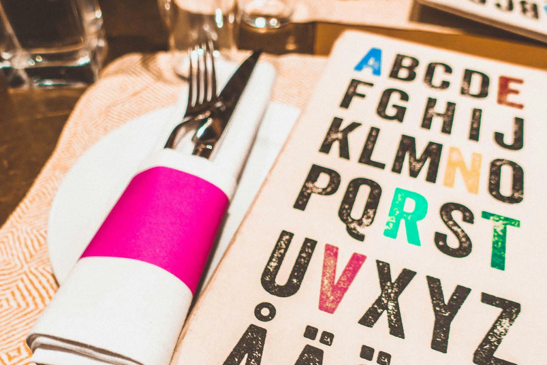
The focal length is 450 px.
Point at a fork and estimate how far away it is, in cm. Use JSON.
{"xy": [197, 90], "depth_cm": 35.2}
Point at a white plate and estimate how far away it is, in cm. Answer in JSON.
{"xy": [121, 166], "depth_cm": 33.6}
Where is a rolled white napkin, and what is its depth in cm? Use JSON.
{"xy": [139, 292], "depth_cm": 23.2}
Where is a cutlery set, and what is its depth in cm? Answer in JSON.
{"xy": [150, 248], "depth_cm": 24.4}
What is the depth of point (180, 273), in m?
0.247
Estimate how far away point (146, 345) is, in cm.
22.3
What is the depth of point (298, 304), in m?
0.251
